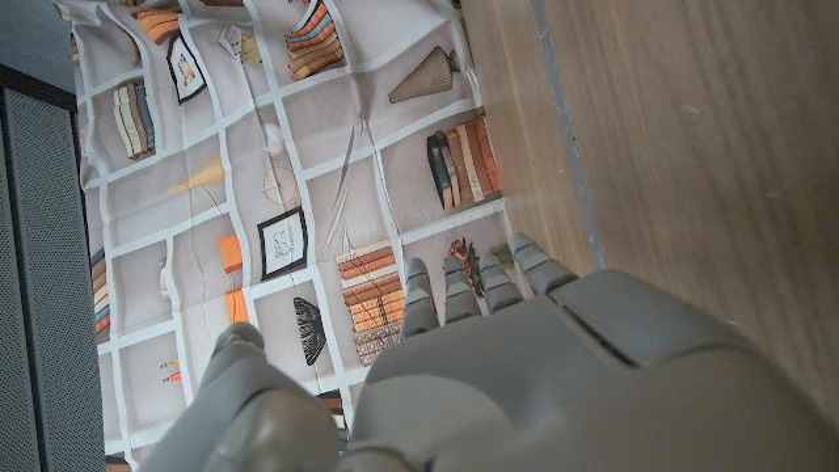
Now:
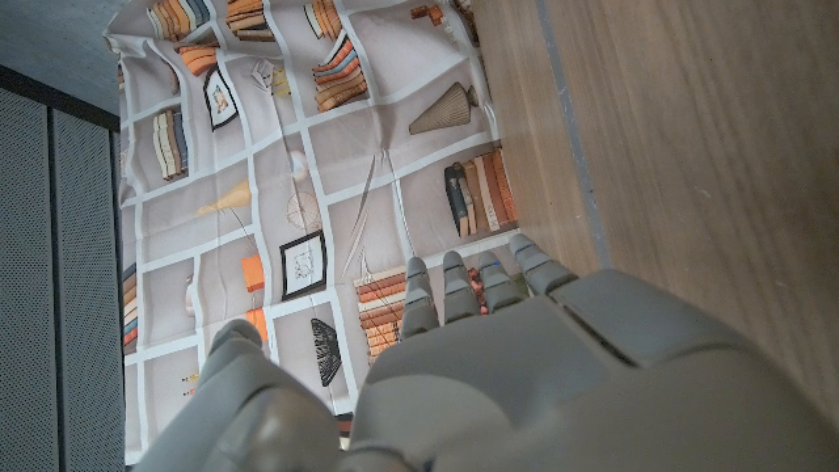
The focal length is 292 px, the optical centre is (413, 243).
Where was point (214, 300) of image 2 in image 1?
[190, 284]
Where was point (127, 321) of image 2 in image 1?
[98, 309]
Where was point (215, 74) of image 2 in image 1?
[179, 41]
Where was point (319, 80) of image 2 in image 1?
[292, 47]
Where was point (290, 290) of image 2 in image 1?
[270, 269]
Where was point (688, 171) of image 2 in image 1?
[676, 89]
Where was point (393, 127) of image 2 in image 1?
[373, 96]
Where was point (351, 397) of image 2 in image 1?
[338, 376]
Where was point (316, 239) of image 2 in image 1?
[296, 215]
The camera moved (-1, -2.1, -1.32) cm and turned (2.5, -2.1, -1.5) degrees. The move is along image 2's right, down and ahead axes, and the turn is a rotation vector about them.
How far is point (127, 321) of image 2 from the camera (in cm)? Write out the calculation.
Same point in image 1: (98, 309)
Lens distortion: small
With the camera's turn undone = (98, 309) rotated by (-2.5, 2.1, 1.5) degrees = (116, 312)
Shift in x = 116 - 127 = -11 px
Pixels from centre = 116 - 413 = -297 px
Depth = (focal length * move right - pixels from centre * move ahead) / shift = (292 * (-1) - (-297) * (-1.32)) / (-11) = (-292 - 392.04) / (-11) = -684.04 / (-11) = 62.2 cm
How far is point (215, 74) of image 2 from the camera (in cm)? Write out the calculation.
Same point in image 1: (179, 41)
Lens distortion: small, but non-square pixels can throw off triangulation
Estimated depth ≈ 64.9 cm
